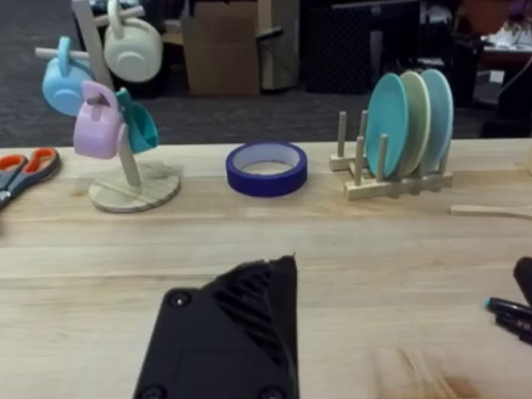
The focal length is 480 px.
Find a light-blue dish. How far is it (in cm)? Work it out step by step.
Location: (433, 77)
Endpoints: (436, 70), (438, 163)
Size in the image = sqrt((438 - 436)**2 + (163 - 70)**2) = 93 px
Actual size ~ 9.9 cm
Depth = focal length * actual size / size in the image = 480 * 9.9 / 93 = 51.1 cm
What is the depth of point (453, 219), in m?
0.508
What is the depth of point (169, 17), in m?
3.285
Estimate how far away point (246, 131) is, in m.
2.746
